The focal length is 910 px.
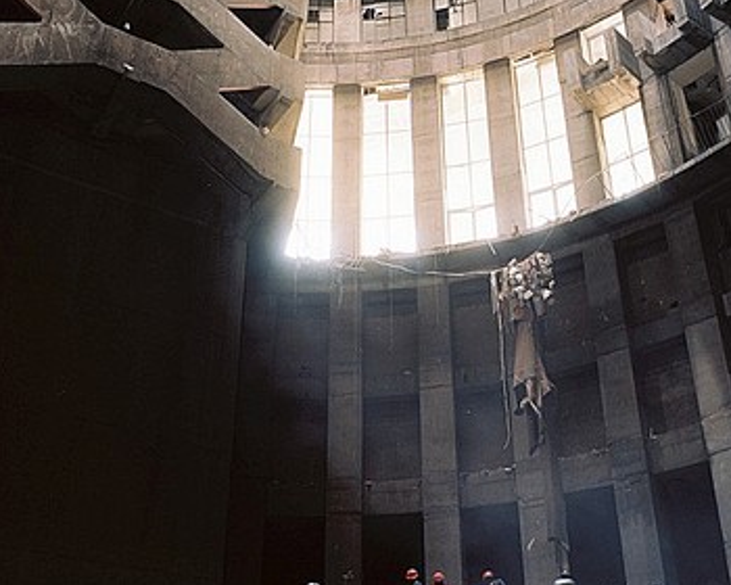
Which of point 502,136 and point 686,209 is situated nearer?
point 686,209

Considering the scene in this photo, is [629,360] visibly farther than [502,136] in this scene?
No

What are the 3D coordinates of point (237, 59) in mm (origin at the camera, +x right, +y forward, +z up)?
(-3322, 23444, 6041)

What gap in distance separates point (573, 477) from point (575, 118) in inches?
456

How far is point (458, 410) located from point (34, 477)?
13743 mm

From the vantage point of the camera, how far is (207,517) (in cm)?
2015

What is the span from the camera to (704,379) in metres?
23.6

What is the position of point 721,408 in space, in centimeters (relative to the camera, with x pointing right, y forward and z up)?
(902, 2304, -292)

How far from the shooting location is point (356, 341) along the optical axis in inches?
1143

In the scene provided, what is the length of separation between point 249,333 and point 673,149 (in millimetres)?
13737

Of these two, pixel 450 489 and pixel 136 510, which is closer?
pixel 136 510

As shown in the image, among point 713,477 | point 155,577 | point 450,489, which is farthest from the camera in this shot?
point 450,489

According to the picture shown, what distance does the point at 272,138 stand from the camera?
24.0m

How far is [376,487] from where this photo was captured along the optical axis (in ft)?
90.2

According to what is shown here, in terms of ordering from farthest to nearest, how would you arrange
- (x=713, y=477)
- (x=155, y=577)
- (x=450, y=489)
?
(x=450, y=489)
(x=713, y=477)
(x=155, y=577)

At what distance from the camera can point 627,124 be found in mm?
28589

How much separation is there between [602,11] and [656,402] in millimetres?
13521

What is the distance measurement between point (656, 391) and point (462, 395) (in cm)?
594

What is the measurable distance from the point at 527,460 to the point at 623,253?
22.0ft

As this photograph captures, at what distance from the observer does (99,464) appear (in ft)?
62.3

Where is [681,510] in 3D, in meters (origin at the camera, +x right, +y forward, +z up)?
(8.43, 24.38, -5.80)

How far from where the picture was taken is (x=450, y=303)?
29.1 metres

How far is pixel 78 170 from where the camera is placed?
20996mm
